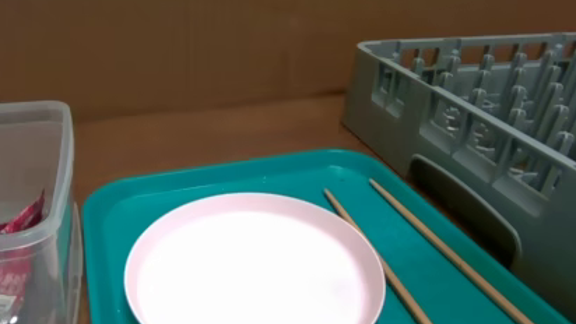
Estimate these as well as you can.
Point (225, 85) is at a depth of sixty-three centimetres.
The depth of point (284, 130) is fifty-nine centimetres.
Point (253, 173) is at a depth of forty-seven centimetres.
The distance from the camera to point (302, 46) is sixty-five centimetres.
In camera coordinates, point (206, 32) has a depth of fifty-nine centimetres.
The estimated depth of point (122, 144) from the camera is fifty-two centimetres.
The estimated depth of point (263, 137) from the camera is fifty-seven centimetres.
